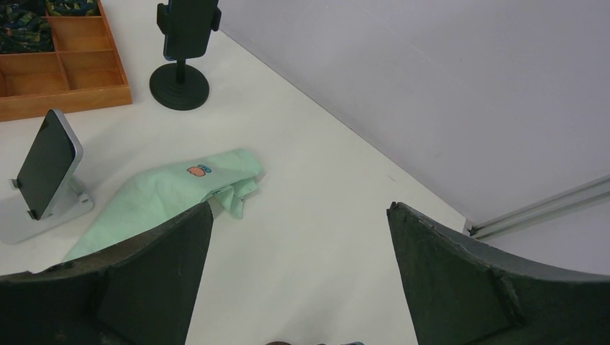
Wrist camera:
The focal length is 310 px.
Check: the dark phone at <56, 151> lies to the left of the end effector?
Yep.
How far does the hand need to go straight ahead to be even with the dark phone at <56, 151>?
About 16.0 cm.
